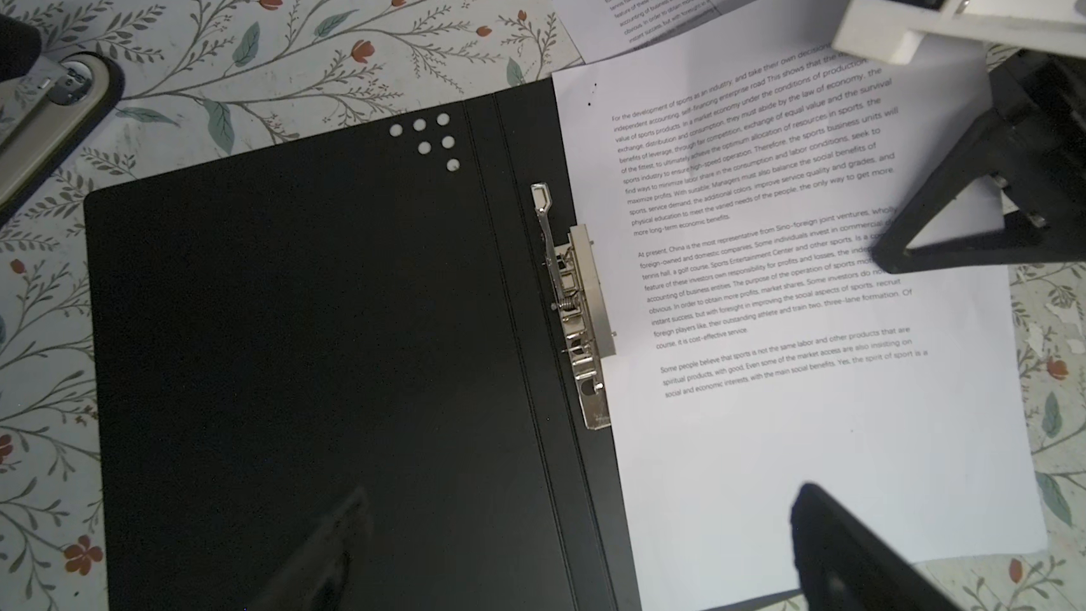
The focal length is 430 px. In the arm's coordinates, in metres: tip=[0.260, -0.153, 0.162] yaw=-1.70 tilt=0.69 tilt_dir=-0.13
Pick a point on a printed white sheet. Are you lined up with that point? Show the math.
Printed white sheet: pixel (794, 412)
Where the gripper would land if it went straight down: (575, 426)
Error right in the image ≈ 0.123 m
Error up in the image ≈ 0.006 m
Image right, in the arm's axes = (cos(yaw), sin(yaw)) = (cos(-1.70), sin(-1.70)) = (-0.129, -0.992)
Image up, in the arm's axes = (-sin(yaw), cos(yaw)) = (0.992, -0.129)
Move = error right × image right + error up × image up = 0.123 × (-0.129, -0.992) + 0.006 × (0.992, -0.129) = (-0.010, -0.123) m
Goal = tip + move = (0.260, -0.153) + (-0.010, -0.123) = (0.250, -0.276) m
Distance to move = √((-0.010)² + (-0.123)²) = 0.123 m
Lined up (within 0.02 m)? 0.123 ≥ 0.02, so no
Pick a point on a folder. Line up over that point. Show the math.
Folder: pixel (298, 346)
Where the gripper would land if it went straight down: (575, 426)
Error right in the image ≈ -0.160 m
Error up in the image ≈ 0.043 m
Image right, in the arm's axes = (cos(yaw), sin(yaw)) = (cos(-1.70), sin(-1.70)) = (-0.129, -0.992)
Image up, in the arm's axes = (-sin(yaw), cos(yaw)) = (0.992, -0.129)
Move = error right × image right + error up × image up = -0.160 × (-0.129, -0.992) + 0.043 × (0.992, -0.129) = (0.063, 0.153) m
Goal = tip + move = (0.260, -0.153) + (0.063, 0.153) = (0.323, 0.000) m
Distance to move = √(0.063² + 0.153²) = 0.165 m
Lined up before moving (within 0.02 m)? 0.165 ≥ 0.02, so no
